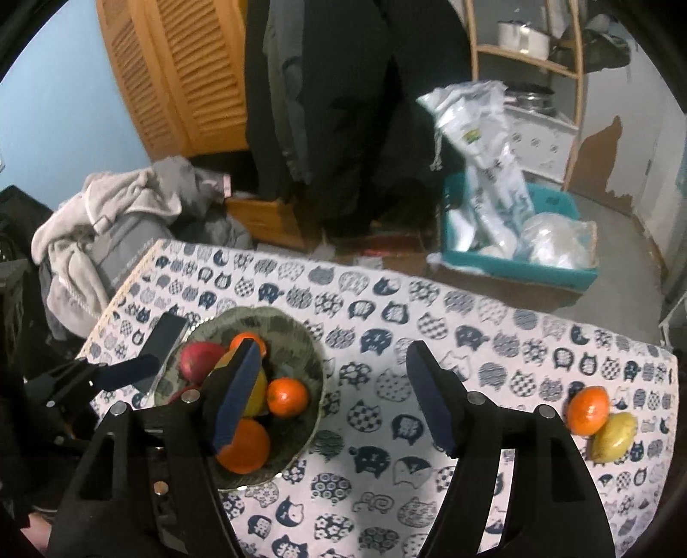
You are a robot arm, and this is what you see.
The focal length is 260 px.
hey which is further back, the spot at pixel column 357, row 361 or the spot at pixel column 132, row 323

The spot at pixel column 132, row 323

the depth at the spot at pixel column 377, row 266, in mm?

694 mm

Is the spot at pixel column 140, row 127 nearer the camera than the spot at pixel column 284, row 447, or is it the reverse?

The spot at pixel column 284, row 447

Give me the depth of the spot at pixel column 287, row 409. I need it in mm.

262 mm

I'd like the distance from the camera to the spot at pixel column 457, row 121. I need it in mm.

355 mm

